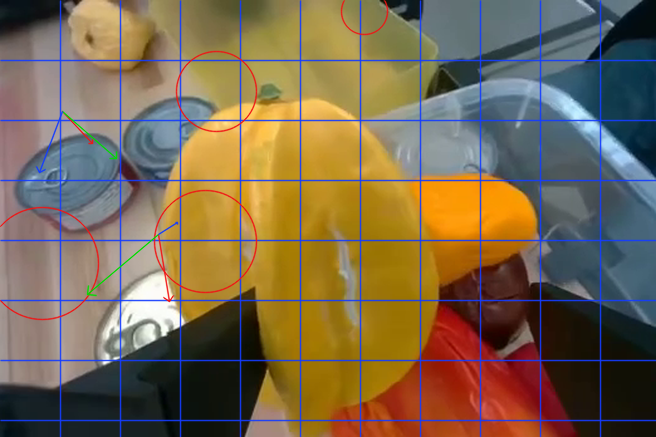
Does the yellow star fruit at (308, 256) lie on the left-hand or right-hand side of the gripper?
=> left
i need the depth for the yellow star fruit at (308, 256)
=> roughly 4 inches
